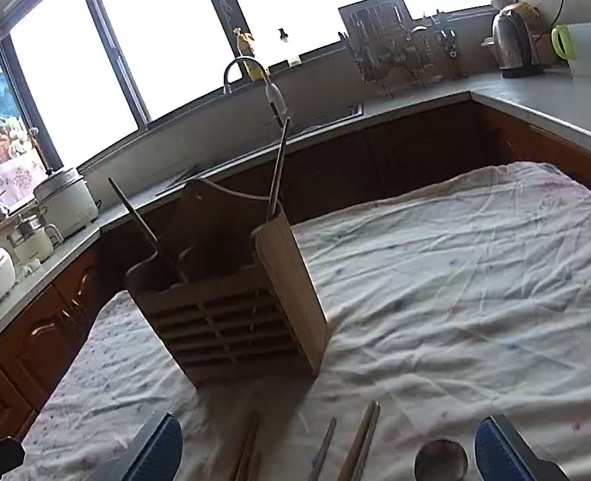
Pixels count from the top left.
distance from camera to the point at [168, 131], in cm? 195.3 cm
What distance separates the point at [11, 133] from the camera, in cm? 194.9 cm
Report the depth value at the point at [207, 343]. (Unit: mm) 367 mm
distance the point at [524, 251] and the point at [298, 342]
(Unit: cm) 25.3 cm
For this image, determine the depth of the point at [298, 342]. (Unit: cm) 33.8 cm
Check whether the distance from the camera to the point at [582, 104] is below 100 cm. yes
